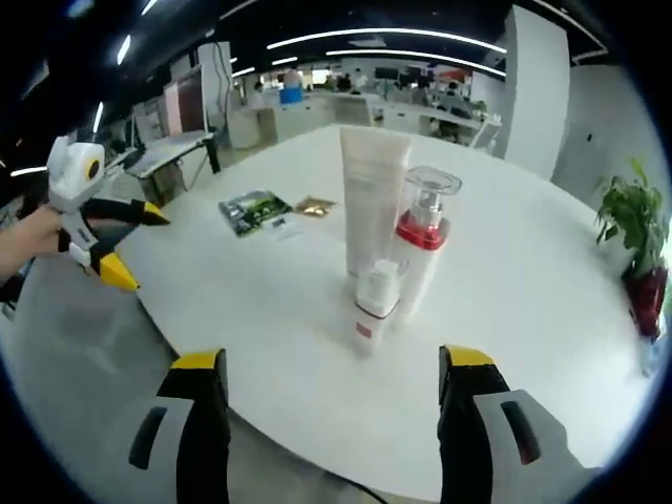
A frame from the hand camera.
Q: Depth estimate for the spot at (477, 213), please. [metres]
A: About 0.402 metres.
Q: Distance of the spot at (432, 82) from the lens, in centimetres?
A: About 325.4 centimetres.
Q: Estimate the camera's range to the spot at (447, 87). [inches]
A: About 114.4 inches.
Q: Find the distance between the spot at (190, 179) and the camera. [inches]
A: About 35.0 inches.
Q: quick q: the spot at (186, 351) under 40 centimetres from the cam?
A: Yes.
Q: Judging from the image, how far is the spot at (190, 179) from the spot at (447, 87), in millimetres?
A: About 4470 millimetres.
